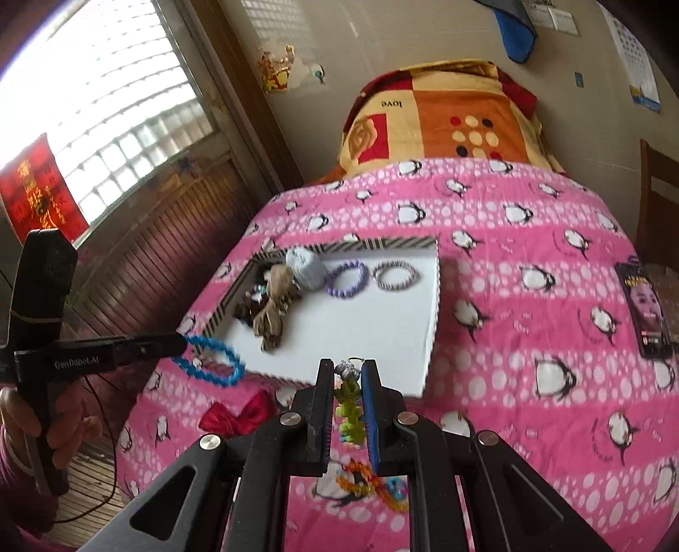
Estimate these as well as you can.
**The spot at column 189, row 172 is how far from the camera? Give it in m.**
0.551 meters or so.

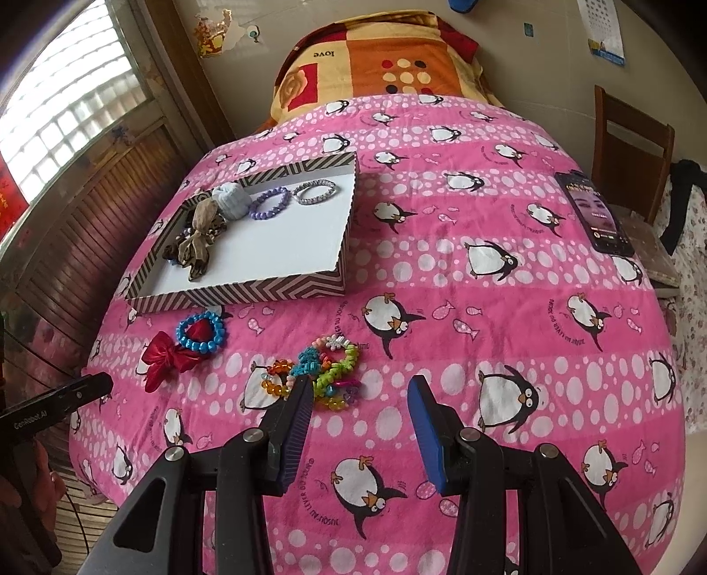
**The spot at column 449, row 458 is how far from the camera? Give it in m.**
0.069 meters or so.

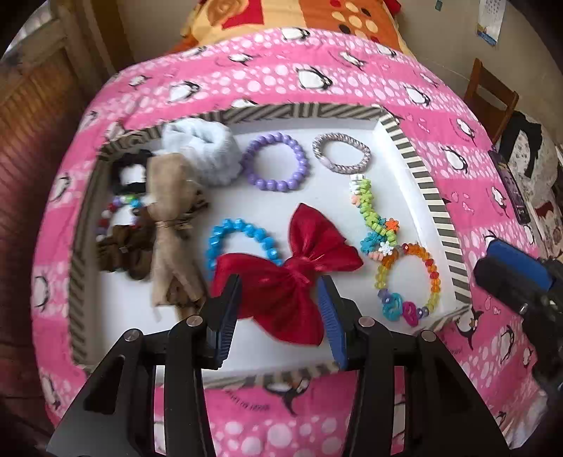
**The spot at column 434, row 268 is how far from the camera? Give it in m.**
0.160 meters or so.

